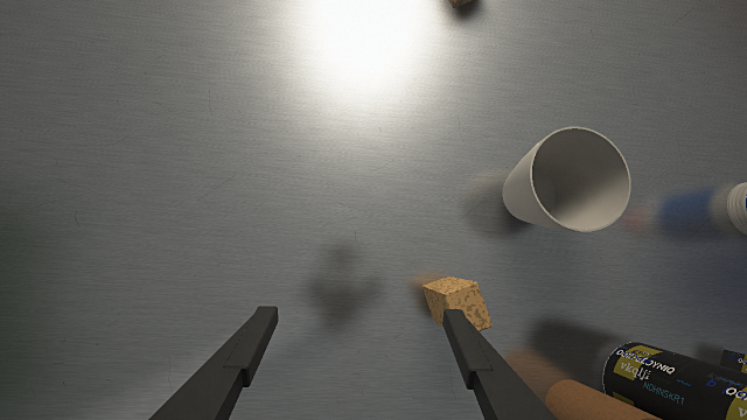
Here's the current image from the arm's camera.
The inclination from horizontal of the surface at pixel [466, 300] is 0°.
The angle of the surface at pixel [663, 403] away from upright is 0°.
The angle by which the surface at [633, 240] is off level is 0°.
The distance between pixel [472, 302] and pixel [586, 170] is 153 millimetres.
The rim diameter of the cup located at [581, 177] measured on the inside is 75 millimetres.
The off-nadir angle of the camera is 10°.
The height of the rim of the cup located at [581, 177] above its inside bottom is 64 millimetres.
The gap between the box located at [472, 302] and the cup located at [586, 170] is 69 millimetres.
